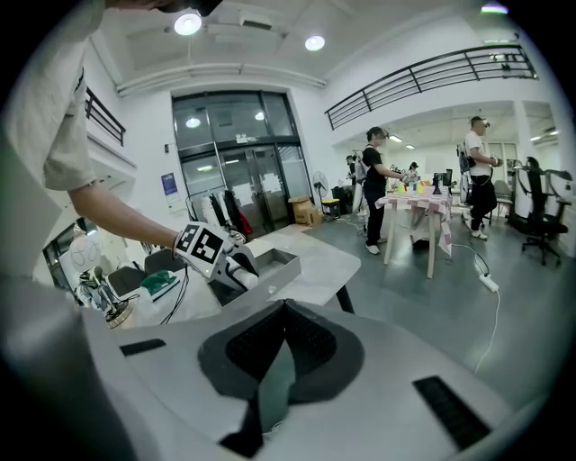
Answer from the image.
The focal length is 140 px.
The image puts the box at x=277, y=264 at a depth of 46 centimetres.
In this image, the depth of point x=371, y=126 is roughly 274 centimetres.
Along the optical axis, point x=229, y=221 is offset behind point x=214, y=292 by 242 centimetres.
Subtracting the depth of point x=214, y=261 from that of point x=214, y=147 gives 249 centimetres.
